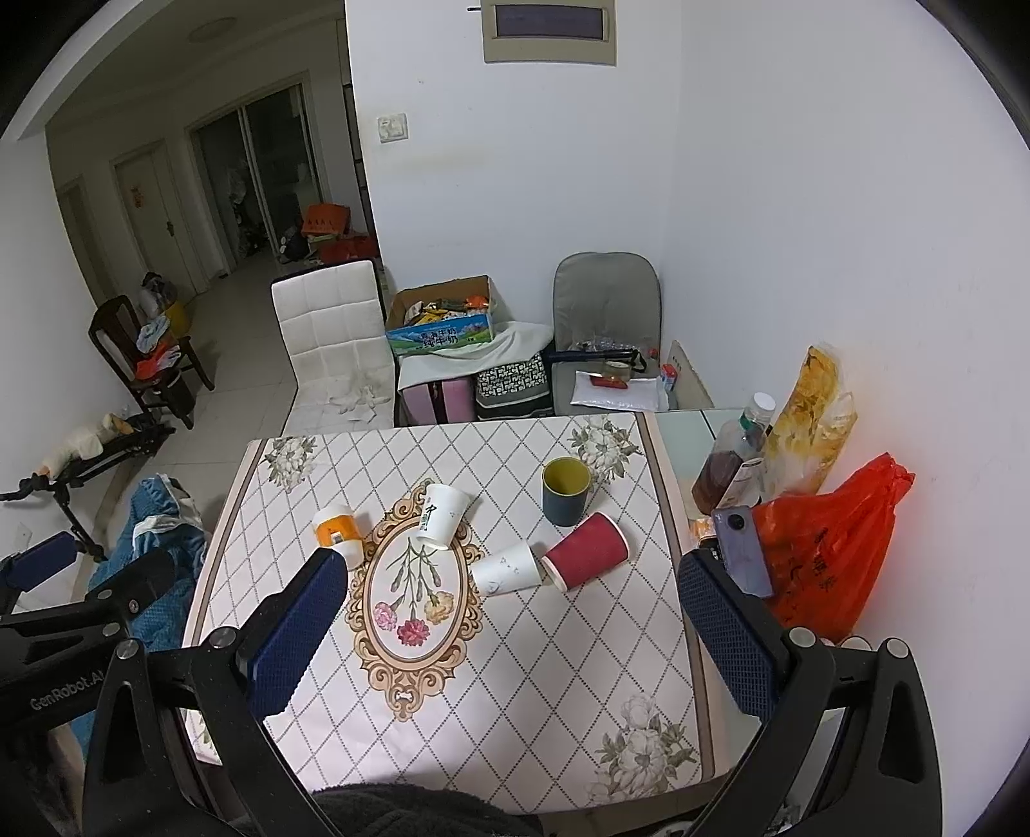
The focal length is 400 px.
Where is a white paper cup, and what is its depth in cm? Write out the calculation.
Location: (445, 504)
Edges: (422, 511), (459, 522)
Span in the image = sqrt((459 - 422)**2 + (522 - 511)**2) = 39 px
Actual span ~ 5.9 cm
Depth = focal length * actual span / span in the image = 400 * 5.9 / 39 = 60.5 cm
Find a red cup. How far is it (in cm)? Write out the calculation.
Location: (599, 545)
Edges: (548, 574), (620, 530)
Span in the image = sqrt((620 - 548)**2 + (574 - 530)**2) = 84 px
Actual span ~ 11.7 cm
Depth = focal length * actual span / span in the image = 400 * 11.7 / 84 = 55.7 cm
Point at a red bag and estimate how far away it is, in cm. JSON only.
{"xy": [824, 545], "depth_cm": 40.6}
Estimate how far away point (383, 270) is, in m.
1.269
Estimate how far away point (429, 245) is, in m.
1.209
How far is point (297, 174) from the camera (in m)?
3.087
